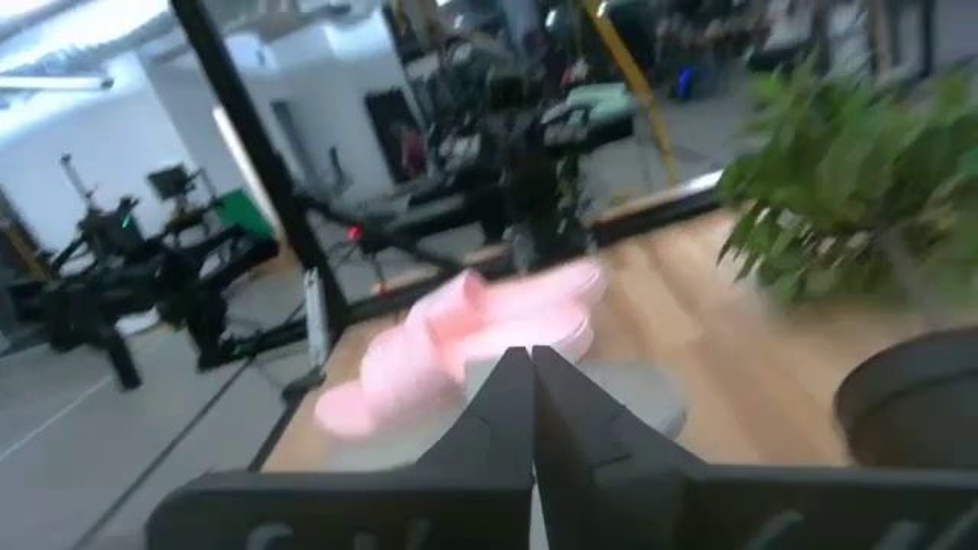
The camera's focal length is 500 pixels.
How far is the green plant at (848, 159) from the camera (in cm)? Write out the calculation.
Actual span ≈ 17.6 cm
Edge pixels: (848, 77), (848, 291)
Span in the image = 291 - 77 = 214 px
Depth = focal length * actual span / span in the image = 500 * 17.6 / 214 = 41.1 cm
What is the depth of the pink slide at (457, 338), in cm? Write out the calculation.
Actual span ≈ 24.6 cm
Edge pixels: (360, 374), (604, 285)
Span in the image = sqrt((604 - 360)^2 + (374 - 285)^2) = 260 px
Depth = focal length * actual span / span in the image = 500 * 24.6 / 260 = 47.3 cm
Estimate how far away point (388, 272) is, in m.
0.94
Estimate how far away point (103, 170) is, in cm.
478.8
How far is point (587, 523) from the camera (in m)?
0.07
